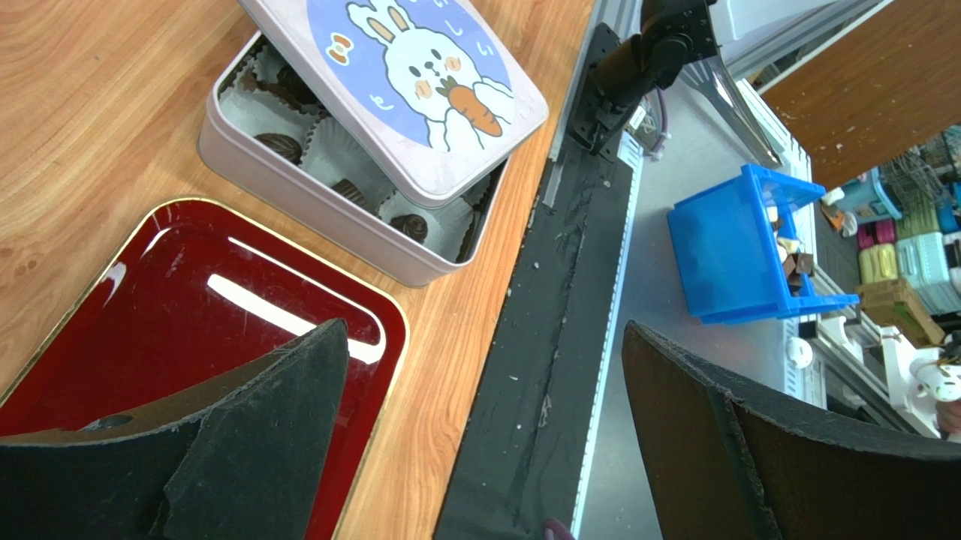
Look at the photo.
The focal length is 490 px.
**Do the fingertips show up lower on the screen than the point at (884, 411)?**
no

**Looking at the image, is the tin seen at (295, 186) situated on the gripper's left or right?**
left

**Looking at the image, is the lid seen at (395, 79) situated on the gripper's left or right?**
left

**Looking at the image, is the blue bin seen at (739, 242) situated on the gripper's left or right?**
right

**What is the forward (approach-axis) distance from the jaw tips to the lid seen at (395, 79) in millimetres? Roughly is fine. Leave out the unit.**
219

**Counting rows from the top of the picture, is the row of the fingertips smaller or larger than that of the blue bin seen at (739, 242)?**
larger

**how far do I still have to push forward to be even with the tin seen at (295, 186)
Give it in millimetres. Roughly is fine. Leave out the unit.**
142

